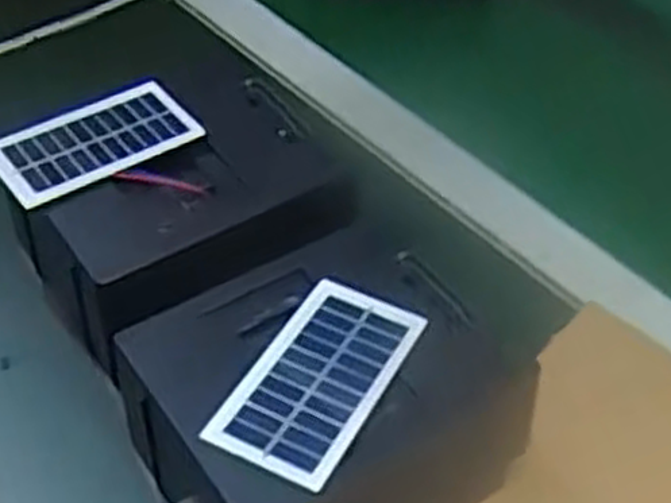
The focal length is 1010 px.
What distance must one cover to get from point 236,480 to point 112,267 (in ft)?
0.395

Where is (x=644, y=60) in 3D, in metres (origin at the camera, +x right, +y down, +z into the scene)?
(0.223, -0.138, 0.711)

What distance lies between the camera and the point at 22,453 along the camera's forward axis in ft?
1.524

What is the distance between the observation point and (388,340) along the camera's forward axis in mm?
415

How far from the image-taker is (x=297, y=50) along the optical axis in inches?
25.45

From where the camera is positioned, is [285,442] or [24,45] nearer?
[285,442]

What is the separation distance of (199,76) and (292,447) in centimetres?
28.6

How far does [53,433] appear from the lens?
47.3 cm

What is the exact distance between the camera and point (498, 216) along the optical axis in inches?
21.80

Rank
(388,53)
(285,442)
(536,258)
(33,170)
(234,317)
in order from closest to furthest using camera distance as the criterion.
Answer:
1. (285,442)
2. (234,317)
3. (33,170)
4. (536,258)
5. (388,53)

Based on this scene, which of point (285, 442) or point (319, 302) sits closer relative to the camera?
point (285, 442)

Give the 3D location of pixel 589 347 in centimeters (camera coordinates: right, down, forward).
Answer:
(12.7, 4.8, 49.9)

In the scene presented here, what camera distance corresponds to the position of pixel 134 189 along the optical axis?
18.79 inches

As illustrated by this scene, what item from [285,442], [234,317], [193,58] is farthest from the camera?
[193,58]

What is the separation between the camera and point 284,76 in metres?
0.626

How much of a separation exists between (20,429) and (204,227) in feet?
0.412

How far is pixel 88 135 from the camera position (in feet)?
1.619

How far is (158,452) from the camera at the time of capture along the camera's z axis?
0.445 meters

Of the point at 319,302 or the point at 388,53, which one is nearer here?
the point at 319,302

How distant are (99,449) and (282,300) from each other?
112mm

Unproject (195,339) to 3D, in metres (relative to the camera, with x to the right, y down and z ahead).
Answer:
(-0.058, 0.036, 0.423)

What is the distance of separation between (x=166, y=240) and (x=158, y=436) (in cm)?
8.6

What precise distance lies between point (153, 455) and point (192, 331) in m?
0.063
